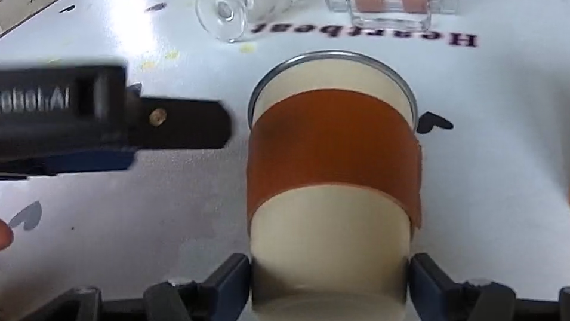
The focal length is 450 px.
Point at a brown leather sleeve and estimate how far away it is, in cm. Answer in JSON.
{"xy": [324, 135], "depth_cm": 12.9}
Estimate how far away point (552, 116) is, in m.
0.273
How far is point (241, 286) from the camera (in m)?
0.117
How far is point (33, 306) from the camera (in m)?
0.183
